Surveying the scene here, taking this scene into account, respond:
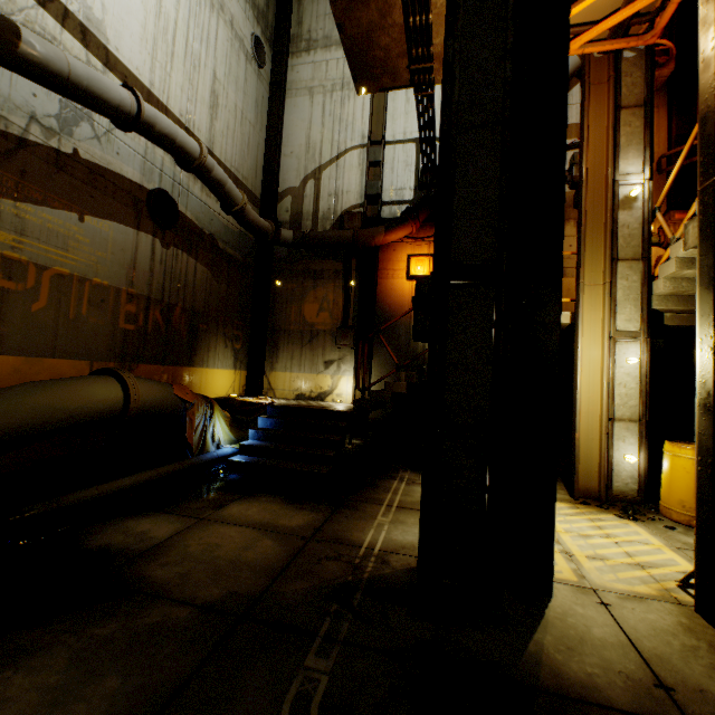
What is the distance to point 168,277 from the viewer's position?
781 centimetres

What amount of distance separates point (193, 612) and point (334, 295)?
8881mm

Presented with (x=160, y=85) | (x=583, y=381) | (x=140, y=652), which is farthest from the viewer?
(x=160, y=85)

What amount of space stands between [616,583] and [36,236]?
865 cm

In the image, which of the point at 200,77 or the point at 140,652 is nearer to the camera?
the point at 140,652

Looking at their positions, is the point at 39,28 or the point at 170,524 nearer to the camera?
the point at 170,524

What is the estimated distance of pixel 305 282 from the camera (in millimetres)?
11062

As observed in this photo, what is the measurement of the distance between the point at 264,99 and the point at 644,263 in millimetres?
11477

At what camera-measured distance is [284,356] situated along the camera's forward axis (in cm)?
1105

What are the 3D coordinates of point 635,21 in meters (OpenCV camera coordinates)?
(4.72, -5.71, 6.08)

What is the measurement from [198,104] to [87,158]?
12.2 feet

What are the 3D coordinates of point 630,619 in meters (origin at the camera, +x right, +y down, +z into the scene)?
(2.38, 2.28, 3.12)

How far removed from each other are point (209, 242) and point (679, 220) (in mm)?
11382

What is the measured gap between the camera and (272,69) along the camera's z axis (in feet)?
38.1

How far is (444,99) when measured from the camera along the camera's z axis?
12.0 feet

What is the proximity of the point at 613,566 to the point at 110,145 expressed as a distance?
32.2 feet

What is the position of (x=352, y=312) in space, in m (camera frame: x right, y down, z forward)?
(-0.15, -1.35, 10.63)

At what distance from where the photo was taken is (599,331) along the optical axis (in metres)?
6.70

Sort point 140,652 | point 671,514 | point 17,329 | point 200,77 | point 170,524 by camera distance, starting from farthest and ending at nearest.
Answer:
point 200,77
point 671,514
point 17,329
point 170,524
point 140,652

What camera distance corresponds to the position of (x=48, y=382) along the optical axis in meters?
4.61

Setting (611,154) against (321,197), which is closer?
(611,154)

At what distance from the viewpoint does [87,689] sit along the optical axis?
2127 millimetres

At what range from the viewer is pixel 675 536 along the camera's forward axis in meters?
5.04
